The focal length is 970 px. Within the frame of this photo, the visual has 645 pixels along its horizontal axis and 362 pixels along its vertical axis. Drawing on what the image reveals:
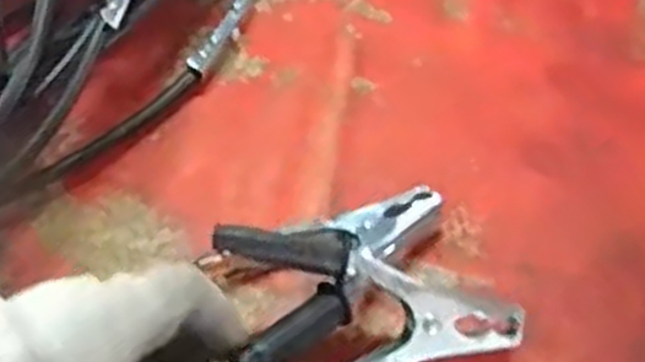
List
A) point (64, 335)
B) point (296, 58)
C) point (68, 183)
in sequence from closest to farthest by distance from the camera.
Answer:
point (64, 335) → point (68, 183) → point (296, 58)

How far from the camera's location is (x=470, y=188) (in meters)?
0.538

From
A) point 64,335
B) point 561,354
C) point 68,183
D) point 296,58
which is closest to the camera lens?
point 64,335

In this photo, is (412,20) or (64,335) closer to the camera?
(64,335)

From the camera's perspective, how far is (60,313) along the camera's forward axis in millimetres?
365

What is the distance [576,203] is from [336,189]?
13.4cm

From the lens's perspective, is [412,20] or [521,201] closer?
[521,201]

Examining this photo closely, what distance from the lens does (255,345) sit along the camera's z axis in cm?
42.0

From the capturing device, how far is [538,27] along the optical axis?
0.620 m

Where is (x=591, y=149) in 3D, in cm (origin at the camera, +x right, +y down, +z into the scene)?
(15.6, -1.8, 55.9)

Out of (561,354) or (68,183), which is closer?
(561,354)

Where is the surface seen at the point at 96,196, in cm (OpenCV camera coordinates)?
(-12.0, 0.9, 52.0)

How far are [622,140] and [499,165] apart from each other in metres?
0.077

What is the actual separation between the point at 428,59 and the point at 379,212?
142 millimetres

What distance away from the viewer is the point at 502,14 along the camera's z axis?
0.627 metres

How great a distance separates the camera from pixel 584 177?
54.6 centimetres

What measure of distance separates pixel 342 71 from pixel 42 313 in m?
0.273

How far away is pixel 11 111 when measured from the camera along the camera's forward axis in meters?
0.463

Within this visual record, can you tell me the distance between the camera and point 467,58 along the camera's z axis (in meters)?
0.603

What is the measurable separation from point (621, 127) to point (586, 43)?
0.069 m

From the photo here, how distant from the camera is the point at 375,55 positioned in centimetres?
59.2

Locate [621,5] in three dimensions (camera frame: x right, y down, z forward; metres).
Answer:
(0.195, -0.114, 0.631)

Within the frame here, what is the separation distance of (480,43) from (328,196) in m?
0.157
